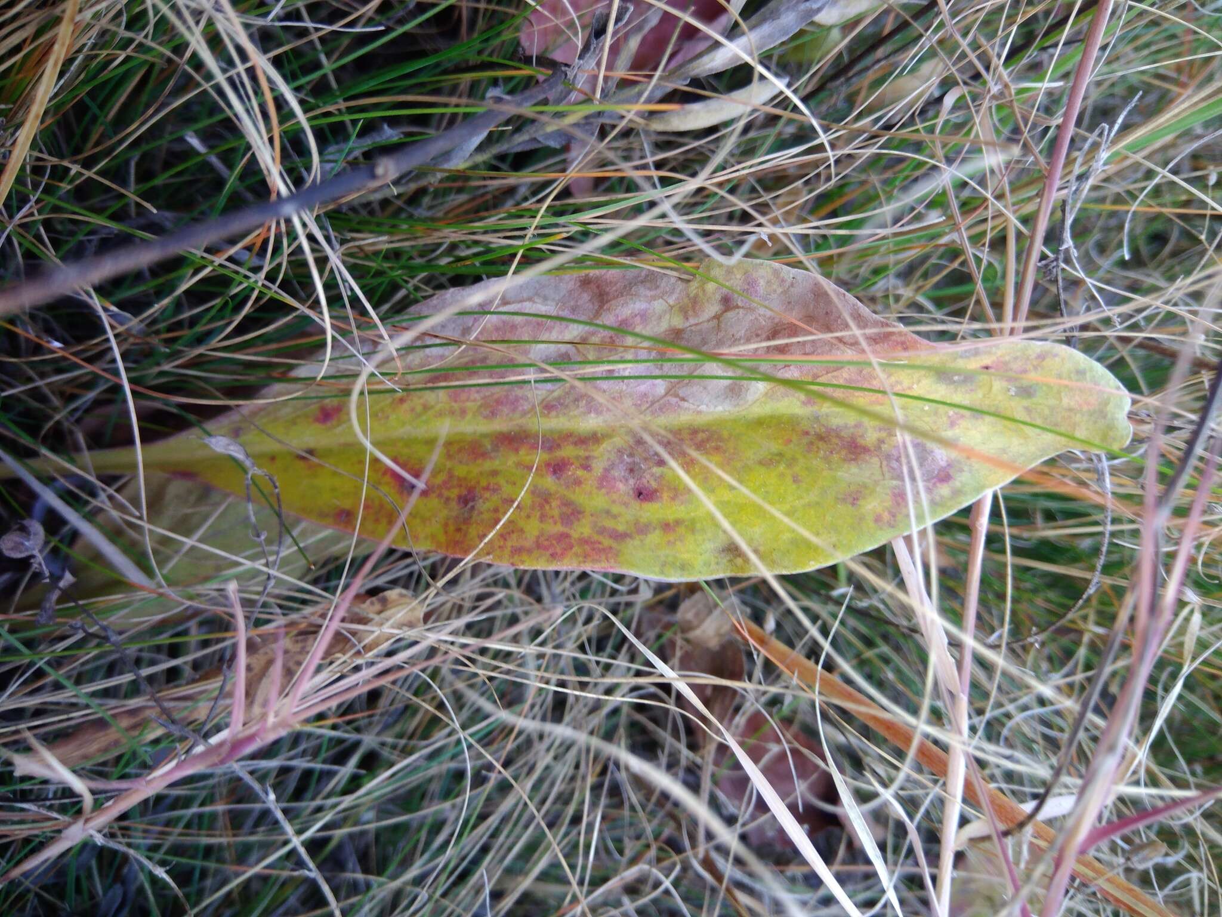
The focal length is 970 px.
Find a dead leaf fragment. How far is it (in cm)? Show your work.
Pixel: (663, 429)
Edge pixels: (98, 459), (1125, 408)
Apparent size = sqrt((1125 - 98)**2 + (459 - 408)**2) = 1028 px
Actual size ~ 12.0 cm
Distance from the camera = focal length * actual size / apparent size = 970 * 12.0 / 1028 = 11.3 cm
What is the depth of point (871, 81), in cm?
13.7
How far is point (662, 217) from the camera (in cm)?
13.7
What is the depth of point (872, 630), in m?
0.15
